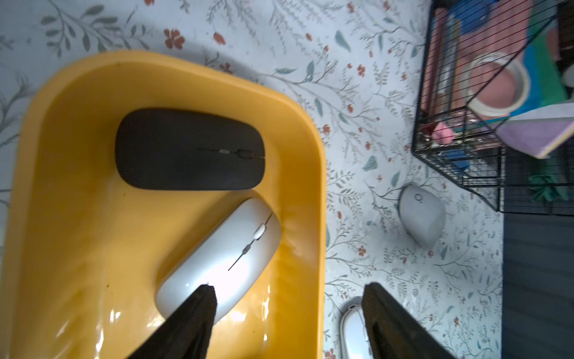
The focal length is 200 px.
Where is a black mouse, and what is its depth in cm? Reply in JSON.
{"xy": [185, 149], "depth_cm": 14.8}
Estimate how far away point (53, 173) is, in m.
0.10
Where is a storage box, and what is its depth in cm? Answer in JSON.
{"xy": [62, 217], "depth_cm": 10.5}
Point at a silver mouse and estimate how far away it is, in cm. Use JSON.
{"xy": [223, 257], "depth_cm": 15.5}
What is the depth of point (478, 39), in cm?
35.8
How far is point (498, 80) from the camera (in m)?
0.32
